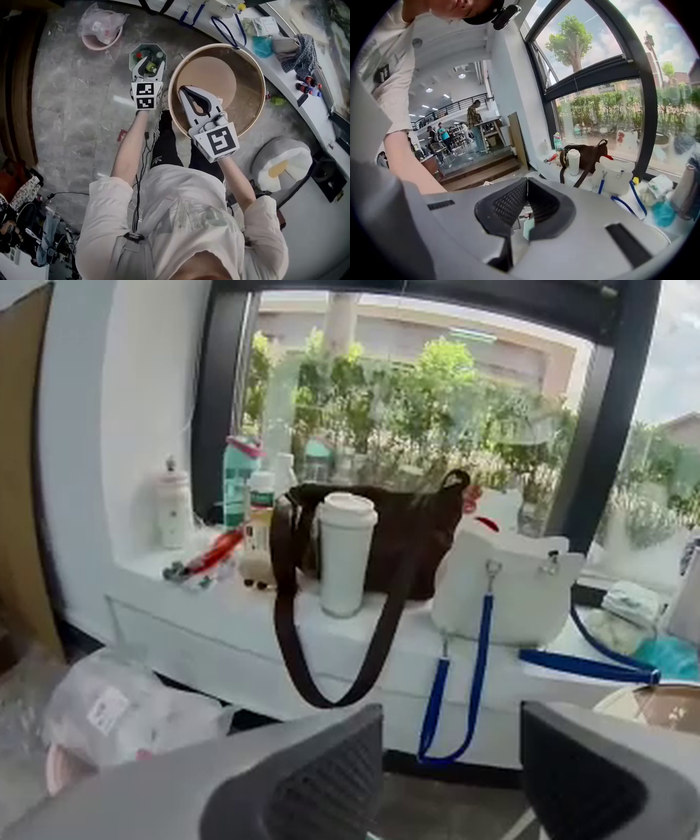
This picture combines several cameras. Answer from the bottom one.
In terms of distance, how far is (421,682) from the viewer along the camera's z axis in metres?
0.48

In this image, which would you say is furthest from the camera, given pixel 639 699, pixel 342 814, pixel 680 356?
pixel 680 356

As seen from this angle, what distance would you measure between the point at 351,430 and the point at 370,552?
16.81 inches

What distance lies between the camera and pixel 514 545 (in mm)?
423

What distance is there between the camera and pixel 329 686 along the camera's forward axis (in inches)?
20.25

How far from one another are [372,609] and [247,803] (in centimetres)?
51.1

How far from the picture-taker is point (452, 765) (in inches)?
22.25

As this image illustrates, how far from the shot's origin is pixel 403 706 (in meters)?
0.52

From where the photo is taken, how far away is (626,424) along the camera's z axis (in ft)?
1.33

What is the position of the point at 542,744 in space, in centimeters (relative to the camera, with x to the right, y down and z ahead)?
(5.0, 5.3, 6.7)

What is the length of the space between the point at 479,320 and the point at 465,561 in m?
0.62

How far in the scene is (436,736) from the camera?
0.52m

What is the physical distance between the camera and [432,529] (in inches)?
21.39

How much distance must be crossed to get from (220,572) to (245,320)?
0.65 meters

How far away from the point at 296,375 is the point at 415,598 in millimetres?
700

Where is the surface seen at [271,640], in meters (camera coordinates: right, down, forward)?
(-0.137, 0.137, 0.547)

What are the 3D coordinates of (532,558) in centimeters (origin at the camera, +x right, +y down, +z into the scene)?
(26.3, -0.2, 39.7)

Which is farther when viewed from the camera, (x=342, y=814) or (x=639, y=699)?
(x=639, y=699)

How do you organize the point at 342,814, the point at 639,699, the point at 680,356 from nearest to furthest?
the point at 342,814, the point at 639,699, the point at 680,356

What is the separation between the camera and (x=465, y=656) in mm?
449

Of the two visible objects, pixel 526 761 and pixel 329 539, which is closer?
pixel 526 761

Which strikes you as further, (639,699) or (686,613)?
(686,613)

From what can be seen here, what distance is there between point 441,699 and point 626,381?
2.295 feet
